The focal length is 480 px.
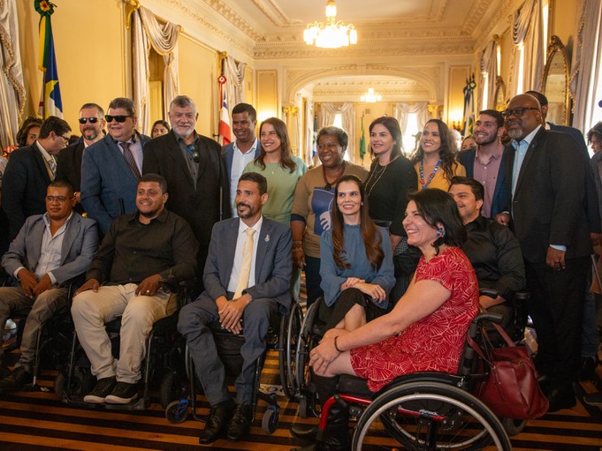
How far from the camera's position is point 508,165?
2.95 m

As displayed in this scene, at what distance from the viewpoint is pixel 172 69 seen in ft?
25.5

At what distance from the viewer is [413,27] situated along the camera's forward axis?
10.9 m

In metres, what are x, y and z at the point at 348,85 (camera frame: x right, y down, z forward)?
(1.74, -5.12, 17.46)

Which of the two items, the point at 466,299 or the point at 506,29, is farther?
the point at 506,29

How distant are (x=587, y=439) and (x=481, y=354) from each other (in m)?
1.15

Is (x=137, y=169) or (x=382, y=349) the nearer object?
(x=382, y=349)

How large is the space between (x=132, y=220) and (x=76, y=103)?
3532 millimetres

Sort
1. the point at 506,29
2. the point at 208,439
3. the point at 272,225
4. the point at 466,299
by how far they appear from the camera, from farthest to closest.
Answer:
the point at 506,29, the point at 272,225, the point at 208,439, the point at 466,299

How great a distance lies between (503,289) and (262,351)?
131 cm

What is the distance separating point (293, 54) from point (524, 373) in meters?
11.4

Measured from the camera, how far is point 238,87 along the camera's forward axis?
10.9 meters

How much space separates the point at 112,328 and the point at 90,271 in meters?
0.42

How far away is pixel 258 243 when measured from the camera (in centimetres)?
285

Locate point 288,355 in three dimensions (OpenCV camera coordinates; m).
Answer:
(-0.06, 0.64, 2.35)

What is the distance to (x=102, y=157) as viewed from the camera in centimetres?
325

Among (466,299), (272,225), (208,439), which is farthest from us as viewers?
(272,225)

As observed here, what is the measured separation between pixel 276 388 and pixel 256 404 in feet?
1.45

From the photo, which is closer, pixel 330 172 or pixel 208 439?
pixel 208 439

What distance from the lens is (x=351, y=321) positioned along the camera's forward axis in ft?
7.78

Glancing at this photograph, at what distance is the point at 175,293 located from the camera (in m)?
2.92

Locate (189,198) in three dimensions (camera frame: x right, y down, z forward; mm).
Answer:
(-776, -191, 3334)

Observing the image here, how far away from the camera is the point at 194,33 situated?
28.3 ft
